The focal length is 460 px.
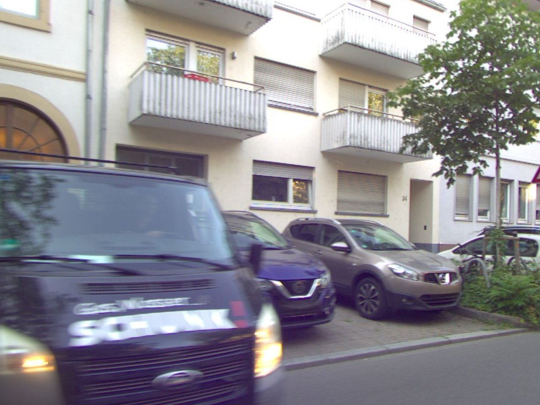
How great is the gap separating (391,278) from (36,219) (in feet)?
17.5

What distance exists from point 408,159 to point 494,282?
321 inches

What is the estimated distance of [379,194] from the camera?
15407mm

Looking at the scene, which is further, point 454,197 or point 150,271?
point 454,197

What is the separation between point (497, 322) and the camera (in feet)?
25.0

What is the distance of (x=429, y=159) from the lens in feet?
54.5

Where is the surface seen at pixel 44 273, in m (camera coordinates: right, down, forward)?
(-1.25, 0.38, 2.54)

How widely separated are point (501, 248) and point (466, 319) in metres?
2.02

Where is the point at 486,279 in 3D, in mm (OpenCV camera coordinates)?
(4199, 1437, 8914)

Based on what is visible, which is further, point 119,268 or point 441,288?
point 441,288

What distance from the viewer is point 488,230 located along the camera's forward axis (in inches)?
349

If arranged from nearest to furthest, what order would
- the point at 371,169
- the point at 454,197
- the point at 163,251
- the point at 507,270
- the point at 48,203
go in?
the point at 163,251 < the point at 48,203 < the point at 507,270 < the point at 371,169 < the point at 454,197

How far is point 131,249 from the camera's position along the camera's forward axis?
313cm

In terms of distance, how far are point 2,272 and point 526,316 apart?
787 cm

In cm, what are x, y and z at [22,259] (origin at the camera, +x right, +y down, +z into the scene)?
(-144, 32, 268)

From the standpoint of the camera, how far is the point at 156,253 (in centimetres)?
317

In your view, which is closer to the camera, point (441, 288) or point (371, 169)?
point (441, 288)

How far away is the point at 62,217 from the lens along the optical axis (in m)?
4.08

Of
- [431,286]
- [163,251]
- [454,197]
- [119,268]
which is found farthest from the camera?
[454,197]

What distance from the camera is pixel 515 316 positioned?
7.61 metres

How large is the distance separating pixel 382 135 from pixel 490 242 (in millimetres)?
5438

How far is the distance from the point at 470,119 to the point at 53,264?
858cm

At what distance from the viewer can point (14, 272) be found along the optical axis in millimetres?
2493
